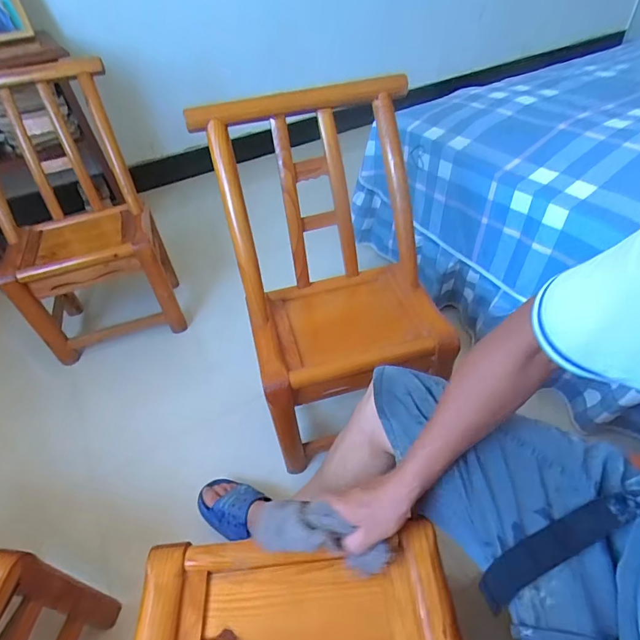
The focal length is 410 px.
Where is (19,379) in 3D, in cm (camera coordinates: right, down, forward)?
(-90.6, 18.1, 124.5)

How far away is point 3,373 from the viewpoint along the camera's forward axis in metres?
1.252

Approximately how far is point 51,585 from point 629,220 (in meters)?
1.128

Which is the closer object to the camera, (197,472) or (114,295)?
(197,472)

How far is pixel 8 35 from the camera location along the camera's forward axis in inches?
50.54

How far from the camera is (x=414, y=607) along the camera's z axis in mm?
492

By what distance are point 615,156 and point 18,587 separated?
4.214 feet

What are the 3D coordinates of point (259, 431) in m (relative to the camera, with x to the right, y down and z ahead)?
(-0.164, 0.302, 1.117)

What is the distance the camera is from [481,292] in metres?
1.095

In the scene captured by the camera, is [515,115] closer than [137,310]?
Yes

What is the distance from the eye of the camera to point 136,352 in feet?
4.173

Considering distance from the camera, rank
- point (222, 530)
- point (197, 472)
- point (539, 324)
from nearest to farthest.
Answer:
point (539, 324)
point (222, 530)
point (197, 472)

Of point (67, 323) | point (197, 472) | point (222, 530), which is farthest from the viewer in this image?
point (67, 323)

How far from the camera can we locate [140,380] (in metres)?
1.260

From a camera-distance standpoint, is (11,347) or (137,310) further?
(137,310)

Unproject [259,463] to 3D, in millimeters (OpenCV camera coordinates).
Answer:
(-158, 376, 1081)

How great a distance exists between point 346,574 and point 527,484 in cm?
25.0

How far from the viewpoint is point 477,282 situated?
3.624ft

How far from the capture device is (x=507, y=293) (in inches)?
38.97

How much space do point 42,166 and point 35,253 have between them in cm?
23.7

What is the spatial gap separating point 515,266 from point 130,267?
3.204ft

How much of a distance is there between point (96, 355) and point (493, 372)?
1193 millimetres

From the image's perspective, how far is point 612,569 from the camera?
388mm
